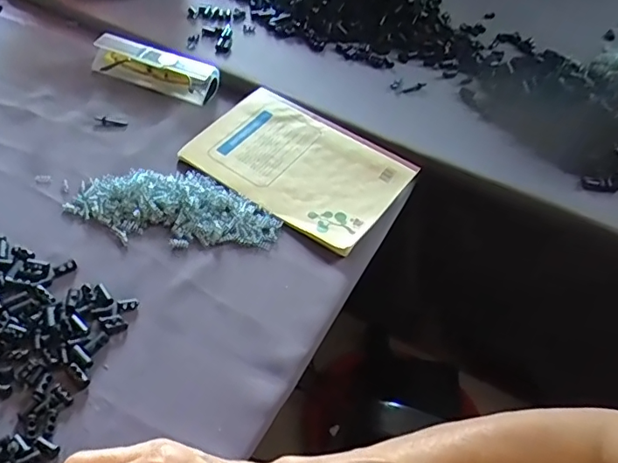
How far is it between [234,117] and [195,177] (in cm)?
11.1

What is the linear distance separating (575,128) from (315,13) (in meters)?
0.38

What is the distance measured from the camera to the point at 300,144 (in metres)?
0.57

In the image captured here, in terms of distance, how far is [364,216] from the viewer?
1.695 feet

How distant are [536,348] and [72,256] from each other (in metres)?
0.59

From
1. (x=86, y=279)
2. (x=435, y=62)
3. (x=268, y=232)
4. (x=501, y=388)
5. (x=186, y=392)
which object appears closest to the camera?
(x=186, y=392)

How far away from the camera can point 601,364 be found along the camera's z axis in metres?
0.70

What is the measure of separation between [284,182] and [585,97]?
0.42 meters

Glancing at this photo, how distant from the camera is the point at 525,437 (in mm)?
337

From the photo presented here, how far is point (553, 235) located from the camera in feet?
1.89

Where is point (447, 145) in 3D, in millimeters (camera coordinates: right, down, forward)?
(187, -116, 732)

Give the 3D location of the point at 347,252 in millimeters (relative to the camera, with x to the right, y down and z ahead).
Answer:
(34, 19, 483)

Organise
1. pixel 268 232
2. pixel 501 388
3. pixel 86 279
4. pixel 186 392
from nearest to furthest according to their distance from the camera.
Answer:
pixel 186 392
pixel 86 279
pixel 268 232
pixel 501 388

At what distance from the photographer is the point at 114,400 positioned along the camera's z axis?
35.7cm

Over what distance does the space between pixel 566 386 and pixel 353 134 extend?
46.9cm

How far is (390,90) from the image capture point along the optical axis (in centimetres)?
69.4

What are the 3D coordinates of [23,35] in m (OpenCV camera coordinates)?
(-0.387, -0.266, 0.691)

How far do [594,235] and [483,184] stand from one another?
11.7cm

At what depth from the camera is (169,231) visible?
18.45 inches

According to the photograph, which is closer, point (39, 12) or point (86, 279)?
point (86, 279)

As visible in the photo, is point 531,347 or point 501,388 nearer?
point 531,347

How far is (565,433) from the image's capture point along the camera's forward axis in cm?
33.9

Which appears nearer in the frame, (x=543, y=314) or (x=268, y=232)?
(x=268, y=232)
